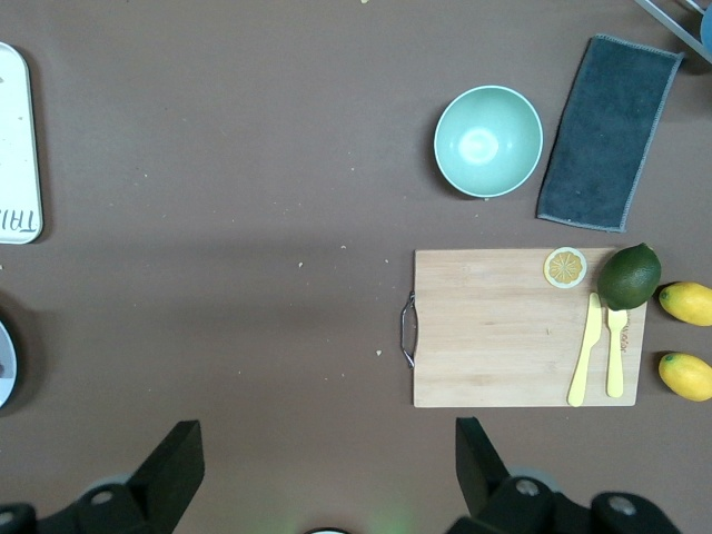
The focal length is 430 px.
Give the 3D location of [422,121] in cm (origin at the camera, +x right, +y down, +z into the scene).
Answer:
(8.5, -19.6, 57.3)

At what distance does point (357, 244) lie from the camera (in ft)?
1.99

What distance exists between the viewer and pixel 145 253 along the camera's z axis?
616 millimetres

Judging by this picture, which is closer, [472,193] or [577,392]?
[472,193]

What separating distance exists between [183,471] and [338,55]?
0.55 metres

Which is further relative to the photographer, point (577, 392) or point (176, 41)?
point (577, 392)

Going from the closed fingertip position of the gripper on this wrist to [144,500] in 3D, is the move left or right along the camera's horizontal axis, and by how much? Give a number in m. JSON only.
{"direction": "left", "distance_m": 0.045}

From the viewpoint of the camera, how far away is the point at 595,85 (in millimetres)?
555

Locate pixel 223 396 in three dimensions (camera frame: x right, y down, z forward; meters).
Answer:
(-0.207, 0.195, 0.656)

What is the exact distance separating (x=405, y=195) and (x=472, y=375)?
10.94 inches

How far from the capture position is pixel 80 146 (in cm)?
59.0

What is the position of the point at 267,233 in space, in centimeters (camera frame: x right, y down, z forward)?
(-12.8, -5.0, 60.6)

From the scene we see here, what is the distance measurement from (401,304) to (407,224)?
115mm

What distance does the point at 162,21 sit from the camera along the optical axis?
1.829 ft

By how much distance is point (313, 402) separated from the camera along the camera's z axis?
2.144 ft

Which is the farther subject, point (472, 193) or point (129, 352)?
point (129, 352)

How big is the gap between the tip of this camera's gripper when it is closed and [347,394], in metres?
0.50

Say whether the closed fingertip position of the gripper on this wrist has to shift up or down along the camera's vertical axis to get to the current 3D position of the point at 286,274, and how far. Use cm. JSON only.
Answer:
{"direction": "up", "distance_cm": 5.2}

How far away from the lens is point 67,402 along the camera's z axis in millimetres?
665

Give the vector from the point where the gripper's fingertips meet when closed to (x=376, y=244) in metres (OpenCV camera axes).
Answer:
(0.036, -0.094, 0.442)

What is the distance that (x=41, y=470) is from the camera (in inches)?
27.14

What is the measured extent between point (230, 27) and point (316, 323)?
415 mm

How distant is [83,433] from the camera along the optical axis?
674 mm

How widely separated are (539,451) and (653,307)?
0.27 m

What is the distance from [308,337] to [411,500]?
313 mm
